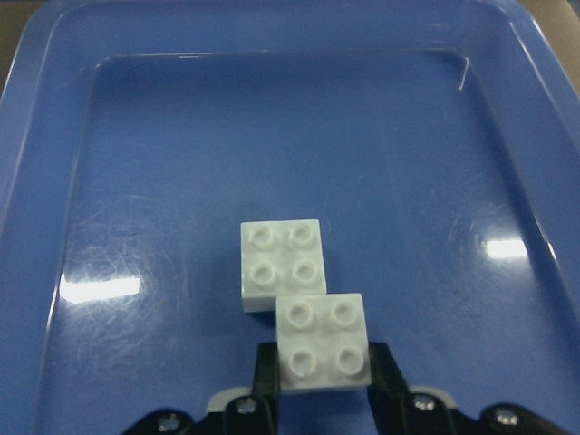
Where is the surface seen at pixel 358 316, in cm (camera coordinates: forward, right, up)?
(14.9, 2.4, -3.5)

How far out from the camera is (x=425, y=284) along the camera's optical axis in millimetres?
181

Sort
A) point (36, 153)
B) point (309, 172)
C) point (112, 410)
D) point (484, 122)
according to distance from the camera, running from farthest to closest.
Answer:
point (484, 122)
point (309, 172)
point (36, 153)
point (112, 410)

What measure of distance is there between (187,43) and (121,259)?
0.416ft

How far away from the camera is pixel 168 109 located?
0.709 ft

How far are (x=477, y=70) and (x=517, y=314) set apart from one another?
145 mm

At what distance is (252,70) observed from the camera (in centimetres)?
23.4

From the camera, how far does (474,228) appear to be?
195 millimetres

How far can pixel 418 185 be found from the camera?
0.673ft

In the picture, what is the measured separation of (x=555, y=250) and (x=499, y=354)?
0.058m

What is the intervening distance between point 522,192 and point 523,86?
0.185ft

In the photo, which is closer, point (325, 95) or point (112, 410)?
point (112, 410)

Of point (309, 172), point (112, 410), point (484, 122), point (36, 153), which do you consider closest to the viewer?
point (112, 410)

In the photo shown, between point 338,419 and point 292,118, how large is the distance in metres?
0.143

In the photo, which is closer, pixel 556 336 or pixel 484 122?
pixel 556 336

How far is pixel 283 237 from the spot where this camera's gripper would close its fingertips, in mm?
53

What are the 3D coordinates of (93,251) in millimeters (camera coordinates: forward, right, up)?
(176, -83, -14)

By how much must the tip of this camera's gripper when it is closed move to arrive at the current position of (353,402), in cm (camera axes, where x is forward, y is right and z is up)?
(-0.4, 1.1, -1.1)

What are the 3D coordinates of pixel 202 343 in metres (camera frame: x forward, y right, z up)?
(0.162, -0.034, -0.048)

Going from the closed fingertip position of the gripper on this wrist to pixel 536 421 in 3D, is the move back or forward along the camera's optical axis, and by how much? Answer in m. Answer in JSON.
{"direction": "back", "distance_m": 0.058}

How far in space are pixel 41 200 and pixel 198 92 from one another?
0.315ft

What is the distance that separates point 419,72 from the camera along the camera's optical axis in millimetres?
243

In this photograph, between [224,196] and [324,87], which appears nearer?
[224,196]

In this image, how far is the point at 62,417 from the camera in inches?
5.75

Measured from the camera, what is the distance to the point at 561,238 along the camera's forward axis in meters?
0.189

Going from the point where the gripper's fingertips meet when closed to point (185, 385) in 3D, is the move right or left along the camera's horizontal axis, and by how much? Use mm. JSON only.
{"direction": "left", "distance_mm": 51}

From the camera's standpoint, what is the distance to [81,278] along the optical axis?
0.559 feet
